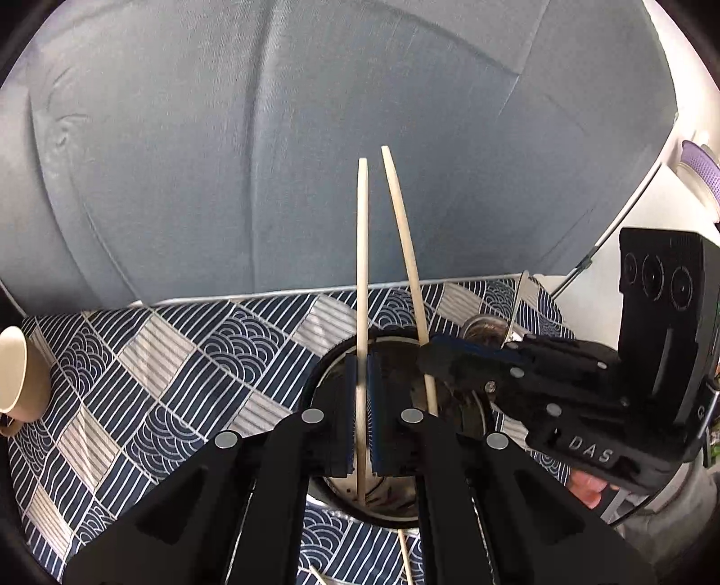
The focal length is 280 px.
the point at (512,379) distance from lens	4.0 inches.
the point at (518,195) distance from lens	11.6 inches.
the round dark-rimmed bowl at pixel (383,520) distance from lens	3.5 inches.
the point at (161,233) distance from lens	7.7 inches.
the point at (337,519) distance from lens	7.7 inches.
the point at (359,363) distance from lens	4.7 inches.
